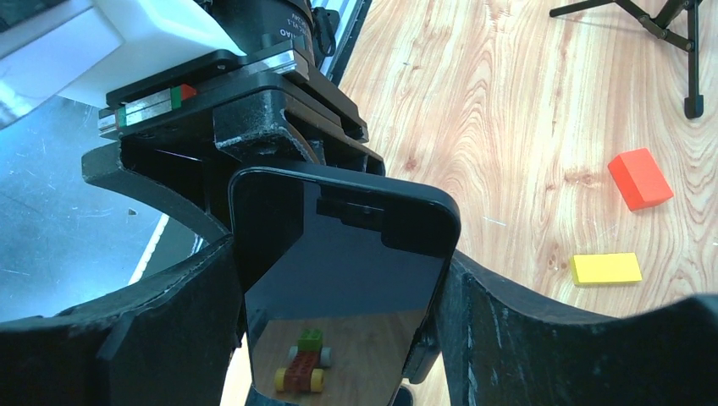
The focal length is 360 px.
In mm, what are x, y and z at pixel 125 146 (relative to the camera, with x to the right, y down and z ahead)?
(-76, -18, 120)

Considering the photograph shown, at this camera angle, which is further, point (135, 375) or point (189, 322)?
point (189, 322)

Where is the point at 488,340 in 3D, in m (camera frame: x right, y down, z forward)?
(0.029, 0.031, 0.080)

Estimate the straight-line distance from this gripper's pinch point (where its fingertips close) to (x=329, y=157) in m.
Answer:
0.044

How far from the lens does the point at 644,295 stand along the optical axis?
1.023 ft

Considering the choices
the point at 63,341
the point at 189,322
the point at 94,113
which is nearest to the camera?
the point at 63,341

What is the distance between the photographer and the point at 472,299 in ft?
0.301

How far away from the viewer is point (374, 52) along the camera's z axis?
463 millimetres

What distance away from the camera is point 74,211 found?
453 millimetres

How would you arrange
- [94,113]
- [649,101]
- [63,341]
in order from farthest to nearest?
[94,113]
[649,101]
[63,341]

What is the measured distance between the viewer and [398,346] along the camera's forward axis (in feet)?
0.458

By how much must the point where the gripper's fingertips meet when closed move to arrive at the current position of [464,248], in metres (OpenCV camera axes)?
(0.112, 0.028, 0.206)

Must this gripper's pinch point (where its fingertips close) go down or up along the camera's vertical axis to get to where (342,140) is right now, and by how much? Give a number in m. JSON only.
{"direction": "up", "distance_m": 0.044}

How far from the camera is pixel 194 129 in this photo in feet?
0.390

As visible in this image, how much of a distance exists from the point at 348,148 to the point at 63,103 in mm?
568

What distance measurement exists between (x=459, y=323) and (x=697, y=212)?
35.8 centimetres

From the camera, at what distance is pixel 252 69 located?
0.380 ft

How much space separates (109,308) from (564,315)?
0.091m

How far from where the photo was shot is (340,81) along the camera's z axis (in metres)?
0.455

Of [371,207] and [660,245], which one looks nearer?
[371,207]

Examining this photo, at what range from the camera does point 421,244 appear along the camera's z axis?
111 mm

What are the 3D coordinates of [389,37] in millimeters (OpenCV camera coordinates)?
(43, -210, 467)

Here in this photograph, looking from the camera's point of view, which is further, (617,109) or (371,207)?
(617,109)

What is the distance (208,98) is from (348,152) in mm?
75

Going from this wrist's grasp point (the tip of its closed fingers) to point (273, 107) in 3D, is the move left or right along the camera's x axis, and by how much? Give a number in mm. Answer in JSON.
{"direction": "left", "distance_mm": 19}

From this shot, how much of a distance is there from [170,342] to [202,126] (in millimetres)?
67

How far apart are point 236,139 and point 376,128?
1.062ft
